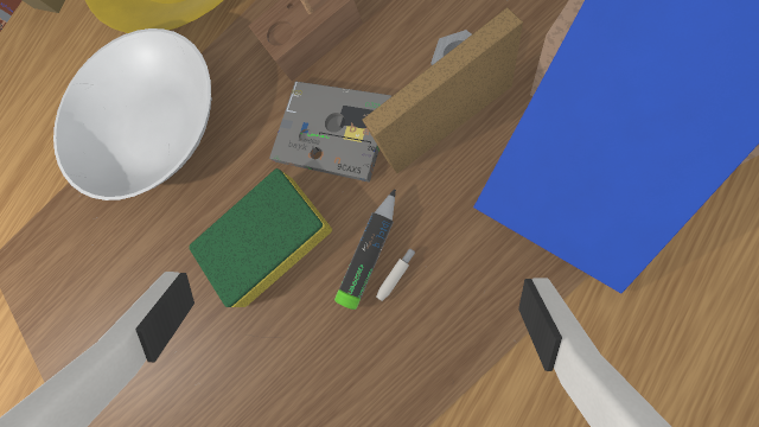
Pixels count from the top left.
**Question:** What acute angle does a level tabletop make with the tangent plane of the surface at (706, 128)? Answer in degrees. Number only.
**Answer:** 37

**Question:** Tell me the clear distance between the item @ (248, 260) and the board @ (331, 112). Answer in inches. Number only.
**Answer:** 0.4

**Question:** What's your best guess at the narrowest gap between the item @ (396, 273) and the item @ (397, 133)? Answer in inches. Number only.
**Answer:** 2.5

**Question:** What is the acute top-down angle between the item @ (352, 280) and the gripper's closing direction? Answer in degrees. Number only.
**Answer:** 67

